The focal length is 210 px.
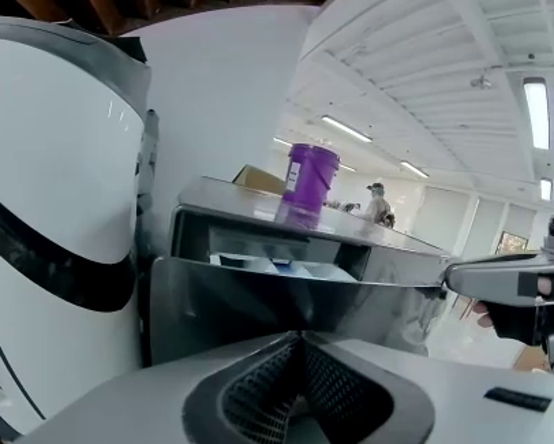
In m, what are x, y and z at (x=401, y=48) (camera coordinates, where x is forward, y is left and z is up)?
(1.502, -1.212, 1.777)

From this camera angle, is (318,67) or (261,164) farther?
(318,67)

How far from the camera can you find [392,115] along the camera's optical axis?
269.5 cm

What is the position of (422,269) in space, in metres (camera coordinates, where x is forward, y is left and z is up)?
(0.265, -0.220, -0.073)

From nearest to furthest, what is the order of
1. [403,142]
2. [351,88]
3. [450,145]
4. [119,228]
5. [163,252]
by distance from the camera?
[119,228]
[163,252]
[351,88]
[450,145]
[403,142]

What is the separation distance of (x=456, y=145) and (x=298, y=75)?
3020 millimetres

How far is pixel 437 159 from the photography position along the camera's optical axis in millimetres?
3598

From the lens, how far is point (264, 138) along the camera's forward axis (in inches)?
63.36

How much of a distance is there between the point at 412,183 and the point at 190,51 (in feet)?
19.803

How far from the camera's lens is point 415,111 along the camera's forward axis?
8.300 ft

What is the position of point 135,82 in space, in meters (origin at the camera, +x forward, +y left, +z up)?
(0.331, 0.288, 0.278)

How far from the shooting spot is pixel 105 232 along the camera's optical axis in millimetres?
302

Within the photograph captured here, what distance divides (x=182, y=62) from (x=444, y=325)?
391.2 cm

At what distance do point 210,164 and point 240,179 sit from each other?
1.712ft

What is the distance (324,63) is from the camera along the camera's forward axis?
82.39 inches

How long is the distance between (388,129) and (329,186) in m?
3.722

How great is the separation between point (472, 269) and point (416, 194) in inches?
245.99

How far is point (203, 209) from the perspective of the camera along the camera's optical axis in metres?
0.168

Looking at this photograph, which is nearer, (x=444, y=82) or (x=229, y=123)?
(x=229, y=123)

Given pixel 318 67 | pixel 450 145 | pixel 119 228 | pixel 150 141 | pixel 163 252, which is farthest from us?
pixel 450 145

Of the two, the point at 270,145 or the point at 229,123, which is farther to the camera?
the point at 270,145

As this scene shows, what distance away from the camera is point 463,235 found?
3.890m

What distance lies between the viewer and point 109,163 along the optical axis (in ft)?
0.993
